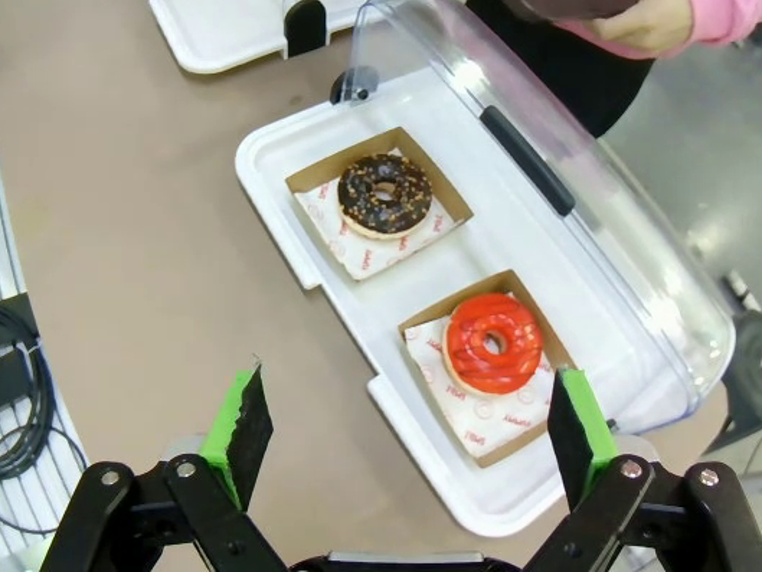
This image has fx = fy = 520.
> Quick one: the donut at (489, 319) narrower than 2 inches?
nope
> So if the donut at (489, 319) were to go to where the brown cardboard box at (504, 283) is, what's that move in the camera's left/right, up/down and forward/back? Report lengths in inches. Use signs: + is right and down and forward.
(0.8, -1.2, 1.2)
